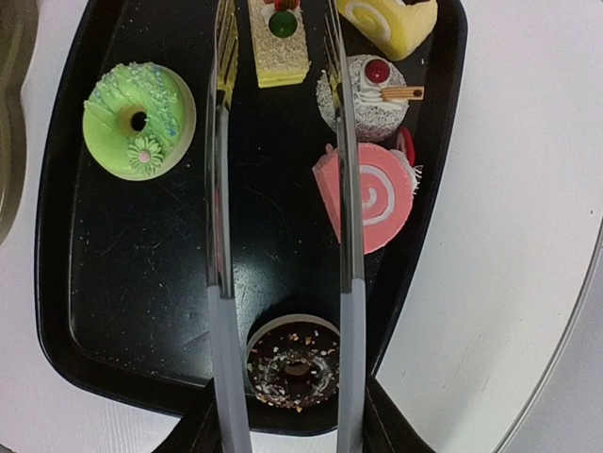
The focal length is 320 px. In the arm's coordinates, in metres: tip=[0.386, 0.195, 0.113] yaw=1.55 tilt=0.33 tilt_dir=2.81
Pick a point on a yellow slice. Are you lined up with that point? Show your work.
Yellow slice: at (276, 43)
Going straight down, the gripper lands at: (274, 281)
Offset right in the image: about 0.002 m
Offset up in the image: about 0.137 m
Image right, in the arm's axes = (cos(yaw), sin(yaw)) = (cos(1.55), sin(1.55)) = (0.021, 1.000)
Image up, in the arm's axes = (-sin(yaw), cos(yaw)) = (-1.000, 0.021)
Move = offset right * image right + offset up * image up = 0.002 * (0.021, 1.000) + 0.137 * (-1.000, 0.021) = (-0.137, 0.005) m
Target = tip + move = (0.386, 0.195) + (-0.137, 0.005) = (0.249, 0.200) m
Length of the move = sqrt((-0.137)^2 + 0.005^2) = 0.137 m
Lined up (within 0.02 m)? 0.137 >= 0.02, so no
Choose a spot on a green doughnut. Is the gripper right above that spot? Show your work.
Green doughnut: at (138, 118)
Going straight down, the gripper lands at: (274, 281)
Offset right in the image: about -0.080 m
Offset up in the image: about 0.105 m
Image right, in the arm's axes = (cos(yaw), sin(yaw)) = (cos(1.55), sin(1.55)) = (0.021, 1.000)
Image up, in the arm's axes = (-sin(yaw), cos(yaw)) = (-1.000, 0.021)
Move = offset right * image right + offset up * image up = -0.080 * (0.021, 1.000) + 0.105 * (-1.000, 0.021) = (-0.107, -0.078) m
Target = tip + move = (0.386, 0.195) + (-0.107, -0.078) = (0.279, 0.117) m
Length of the move = sqrt((-0.107)^2 + (-0.078)^2) = 0.132 m
Lined up (within 0.02 m)? 0.132 >= 0.02, so no
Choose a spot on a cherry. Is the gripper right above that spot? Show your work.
Cherry: at (377, 70)
Going straight down, the gripper lands at: (274, 281)
Offset right in the image: about 0.054 m
Offset up in the image: about 0.123 m
Image right, in the arm's axes = (cos(yaw), sin(yaw)) = (cos(1.55), sin(1.55)) = (0.021, 1.000)
Image up, in the arm's axes = (-sin(yaw), cos(yaw)) = (-1.000, 0.021)
Move = offset right * image right + offset up * image up = 0.054 * (0.021, 1.000) + 0.123 * (-1.000, 0.021) = (-0.122, 0.057) m
Target = tip + move = (0.386, 0.195) + (-0.122, 0.057) = (0.264, 0.252) m
Length of the move = sqrt((-0.122)^2 + 0.057^2) = 0.135 m
Lined up (within 0.02 m)? 0.135 >= 0.02, so no
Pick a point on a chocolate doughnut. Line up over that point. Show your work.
Chocolate doughnut: at (295, 366)
Going straight down, the gripper lands at: (274, 281)
Offset right in the image: about 0.009 m
Offset up in the image: about -0.050 m
Image right, in the arm's axes = (cos(yaw), sin(yaw)) = (cos(1.55), sin(1.55)) = (0.021, 1.000)
Image up, in the arm's axes = (-sin(yaw), cos(yaw)) = (-1.000, 0.021)
Move = offset right * image right + offset up * image up = 0.009 * (0.021, 1.000) + (-0.050) * (-1.000, 0.021) = (0.050, 0.008) m
Target = tip + move = (0.386, 0.195) + (0.050, 0.008) = (0.436, 0.203) m
Length of the move = sqrt(0.050^2 + 0.008^2) = 0.051 m
Lined up before moving (within 0.02 m)? 0.051 >= 0.02, so no
